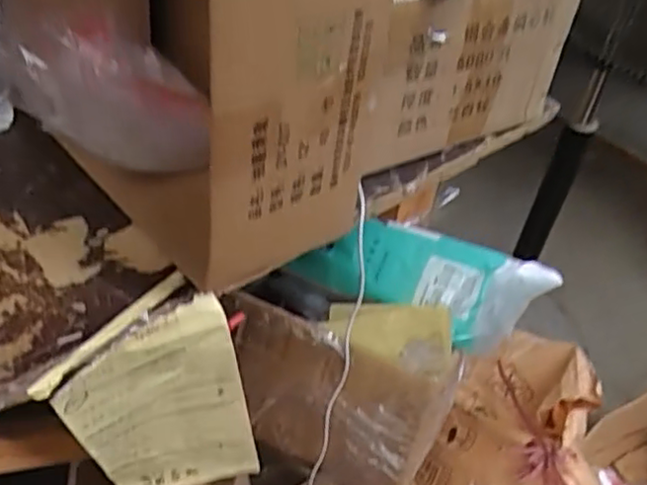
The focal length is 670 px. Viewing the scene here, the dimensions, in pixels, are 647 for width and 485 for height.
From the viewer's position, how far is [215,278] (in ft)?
1.47

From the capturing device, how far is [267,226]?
44.2 centimetres

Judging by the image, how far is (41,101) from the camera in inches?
18.56

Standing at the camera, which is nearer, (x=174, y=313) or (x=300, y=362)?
(x=174, y=313)

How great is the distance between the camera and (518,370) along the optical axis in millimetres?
933

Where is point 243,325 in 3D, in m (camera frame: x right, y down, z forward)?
(-0.080, 0.086, 0.677)

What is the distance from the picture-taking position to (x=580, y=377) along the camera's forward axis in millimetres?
810

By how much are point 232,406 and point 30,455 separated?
0.565 feet

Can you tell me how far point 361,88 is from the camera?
427 millimetres

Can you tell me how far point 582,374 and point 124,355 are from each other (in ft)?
1.97

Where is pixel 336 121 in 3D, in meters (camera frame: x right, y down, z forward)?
(0.009, -0.074, 0.427)

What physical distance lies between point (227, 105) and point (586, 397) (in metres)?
0.61

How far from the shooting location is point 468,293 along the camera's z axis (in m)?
0.63

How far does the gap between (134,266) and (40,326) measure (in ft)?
0.26

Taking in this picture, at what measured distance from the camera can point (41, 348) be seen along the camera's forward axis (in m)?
0.42

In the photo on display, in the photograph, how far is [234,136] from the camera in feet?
1.24

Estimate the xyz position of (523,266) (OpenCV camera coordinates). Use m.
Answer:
(0.195, 0.025, 0.647)

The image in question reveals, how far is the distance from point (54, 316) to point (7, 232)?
0.322 feet

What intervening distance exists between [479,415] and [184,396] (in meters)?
0.50
